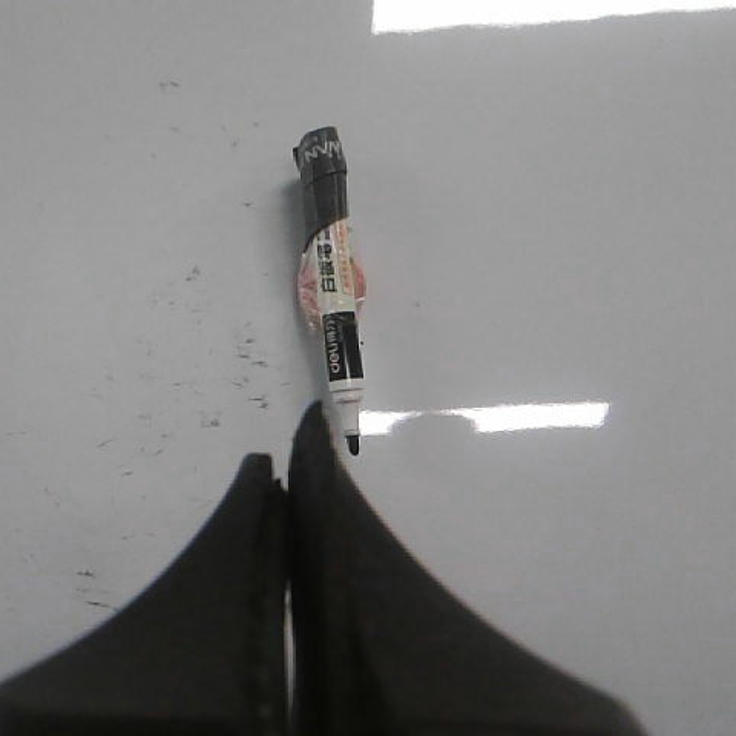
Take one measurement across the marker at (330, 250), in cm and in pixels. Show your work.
Actual size ≈ 11.6 cm
Edge pixels: (326, 127), (335, 400)
Size in pixels = √((335 - 326)² + (400 - 127)²) = 273 px
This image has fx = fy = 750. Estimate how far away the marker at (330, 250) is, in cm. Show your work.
Depth = focal length × actual size / size in pixels = 750 × 11.6 / 273 = 31.9 cm
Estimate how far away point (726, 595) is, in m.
0.32
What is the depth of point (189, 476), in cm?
32.6
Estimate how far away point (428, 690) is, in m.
0.06
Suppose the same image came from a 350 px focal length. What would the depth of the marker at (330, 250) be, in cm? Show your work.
Depth = focal length × actual size / size in pixels = 350 × 11.6 / 273 = 14.9 cm
